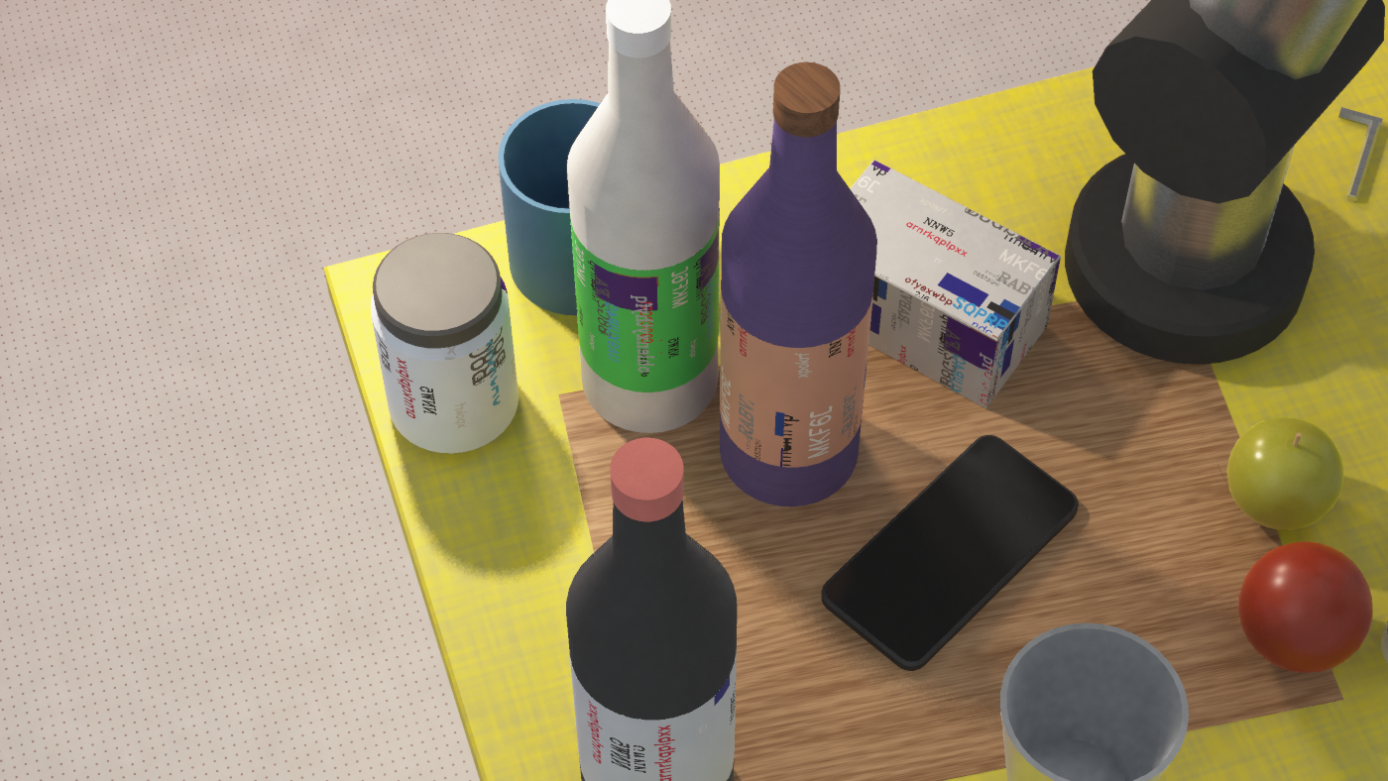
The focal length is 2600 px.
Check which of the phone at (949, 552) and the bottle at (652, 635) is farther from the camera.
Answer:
My answer is the phone.
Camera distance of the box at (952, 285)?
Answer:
Depth: 4.6 feet.
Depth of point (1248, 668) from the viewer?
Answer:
Around 4.4 feet.
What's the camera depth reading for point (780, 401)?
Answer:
I'd estimate 4.3 feet.
